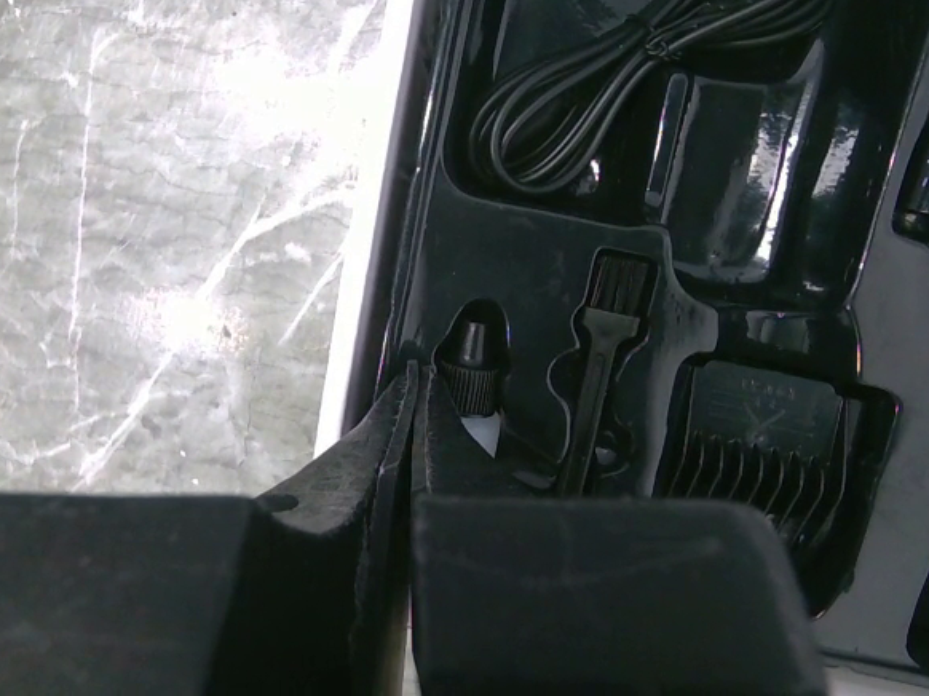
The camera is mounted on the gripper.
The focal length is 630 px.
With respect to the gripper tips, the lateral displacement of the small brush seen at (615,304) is 46 mm right.
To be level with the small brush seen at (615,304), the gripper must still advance 14 mm.
